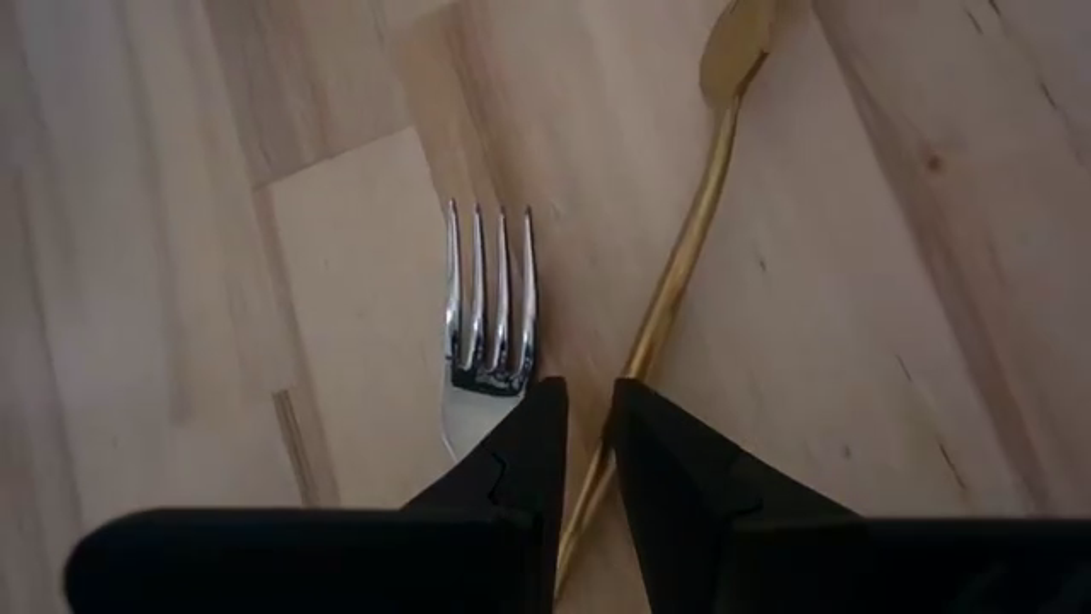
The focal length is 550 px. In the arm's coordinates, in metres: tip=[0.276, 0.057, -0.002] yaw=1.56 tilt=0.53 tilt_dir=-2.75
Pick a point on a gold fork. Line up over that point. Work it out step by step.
Gold fork: at (684, 256)
Where the gripper would land: (606, 406)
Gap right in the picture ≈ 0.018 m
Gap up in the picture ≈ 0.032 m
Picture right, in the arm's axes = (cos(yaw), sin(yaw)) = (cos(1.56), sin(1.56)) = (0.011, 1.000)
Picture up, in the arm's axes = (-sin(yaw), cos(yaw)) = (-1.000, 0.011)
Move = gap right × picture right + gap up × picture up = 0.018 × (0.011, 1.000) + 0.032 × (-1.000, 0.011) = (-0.032, 0.018) m
New position = tip + move = (0.276, 0.057) + (-0.032, 0.018) = (0.244, 0.075) m
Distance to move = √((-0.032)² + 0.018²) = 0.037 m
Lined up to begin with (within 0.02 m)? 0.037 ≥ 0.02, so no
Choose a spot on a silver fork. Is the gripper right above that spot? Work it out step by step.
Silver fork: at (488, 379)
Where the gripper would land: (606, 406)
Gap right in the picture ≈ -0.026 m
Gap up in the picture ≈ 0.006 m
Picture right, in the arm's axes = (cos(yaw), sin(yaw)) = (cos(1.56), sin(1.56)) = (0.011, 1.000)
Picture up, in the arm's axes = (-sin(yaw), cos(yaw)) = (-1.000, 0.011)
Move = gap right × picture right + gap up × picture up = -0.026 × (0.011, 1.000) + 0.006 × (-1.000, 0.011) = (-0.006, -0.026) m
New position = tip + move = (0.276, 0.057) + (-0.006, -0.026) = (0.270, 0.031) m
Distance to move = √((-0.006)² + (-0.026)²) = 0.027 m
Lined up (within 0.02 m)? 0.027 ≥ 0.02, so no
